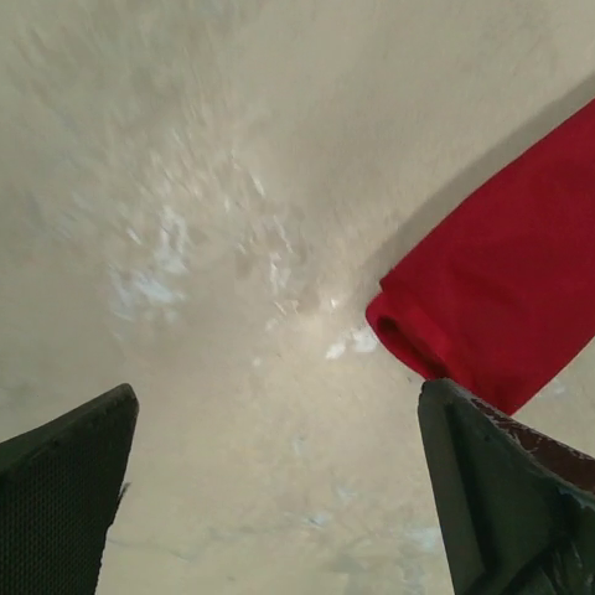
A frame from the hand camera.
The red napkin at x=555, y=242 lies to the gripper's right.
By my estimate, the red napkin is 22.5 cm from the camera.
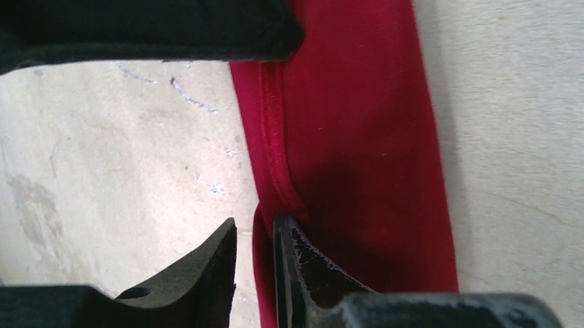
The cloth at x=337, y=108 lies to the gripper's right.
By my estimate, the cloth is 12.4 cm from the camera.
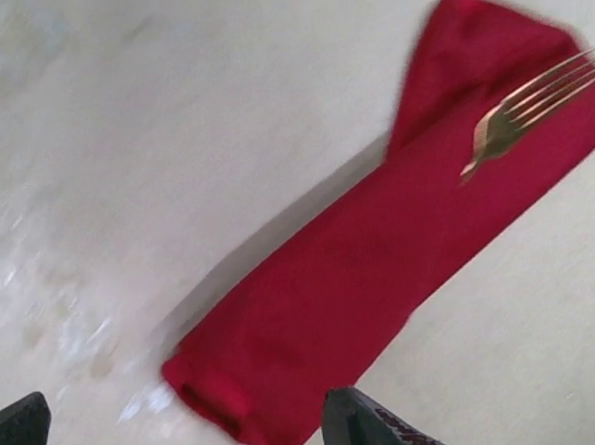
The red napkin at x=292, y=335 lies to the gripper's right.
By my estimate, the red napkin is 27.7 cm from the camera.
